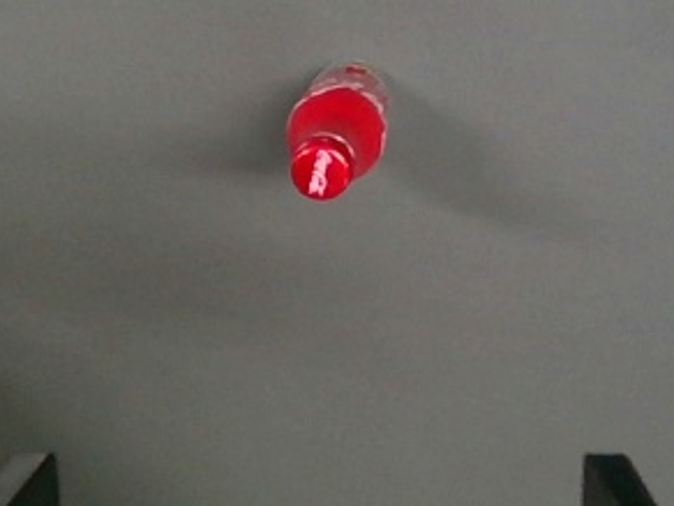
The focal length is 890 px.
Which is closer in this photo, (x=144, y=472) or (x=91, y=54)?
(x=91, y=54)

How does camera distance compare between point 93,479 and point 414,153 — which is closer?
point 414,153

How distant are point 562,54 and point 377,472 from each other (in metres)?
0.327

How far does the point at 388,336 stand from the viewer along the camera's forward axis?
628 mm

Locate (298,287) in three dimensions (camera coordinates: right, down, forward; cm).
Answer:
(-2.6, 2.3, 62.2)

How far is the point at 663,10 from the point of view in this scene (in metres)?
0.537

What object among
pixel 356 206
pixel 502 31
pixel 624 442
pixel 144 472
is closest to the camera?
pixel 502 31

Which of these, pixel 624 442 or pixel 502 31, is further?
pixel 624 442

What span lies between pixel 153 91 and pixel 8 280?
17.7 cm

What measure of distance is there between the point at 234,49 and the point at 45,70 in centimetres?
12.8

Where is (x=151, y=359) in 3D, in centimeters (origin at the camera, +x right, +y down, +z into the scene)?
(-13.2, 7.4, 65.1)

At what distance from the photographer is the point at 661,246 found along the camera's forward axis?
589mm

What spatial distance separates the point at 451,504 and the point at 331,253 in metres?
0.212

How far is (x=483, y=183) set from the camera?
1.920ft

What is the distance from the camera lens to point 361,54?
1.848ft

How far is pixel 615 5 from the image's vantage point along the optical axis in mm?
539

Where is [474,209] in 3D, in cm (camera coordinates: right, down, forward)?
(9.2, -3.0, 59.2)

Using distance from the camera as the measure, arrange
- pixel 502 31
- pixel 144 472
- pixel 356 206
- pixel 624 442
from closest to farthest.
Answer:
1. pixel 502 31
2. pixel 356 206
3. pixel 624 442
4. pixel 144 472

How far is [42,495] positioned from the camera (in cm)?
14.4

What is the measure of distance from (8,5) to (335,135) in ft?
0.950

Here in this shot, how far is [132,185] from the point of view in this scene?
608 millimetres

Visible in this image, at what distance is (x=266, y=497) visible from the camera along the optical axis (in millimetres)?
682
